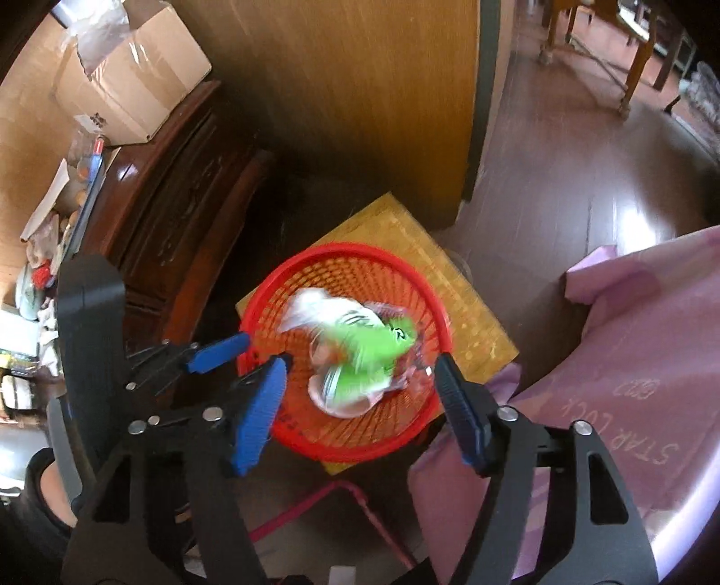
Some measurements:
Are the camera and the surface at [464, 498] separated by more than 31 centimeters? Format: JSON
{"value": false}
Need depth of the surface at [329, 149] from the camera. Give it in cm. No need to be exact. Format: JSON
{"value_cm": 53}
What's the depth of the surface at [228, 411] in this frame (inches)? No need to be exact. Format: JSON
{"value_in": 3}
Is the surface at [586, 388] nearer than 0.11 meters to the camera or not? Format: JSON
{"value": false}
